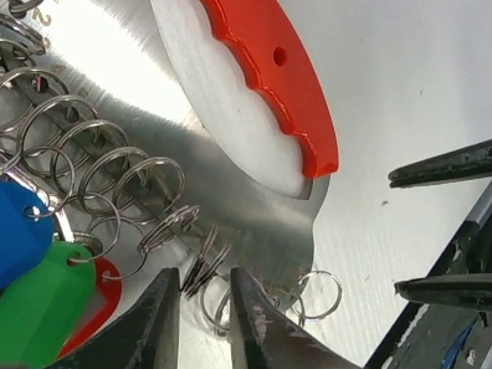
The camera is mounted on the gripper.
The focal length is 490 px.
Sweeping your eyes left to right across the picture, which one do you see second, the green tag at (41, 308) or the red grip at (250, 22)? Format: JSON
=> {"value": "the red grip"}
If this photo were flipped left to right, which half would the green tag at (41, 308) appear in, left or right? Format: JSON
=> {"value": "right"}
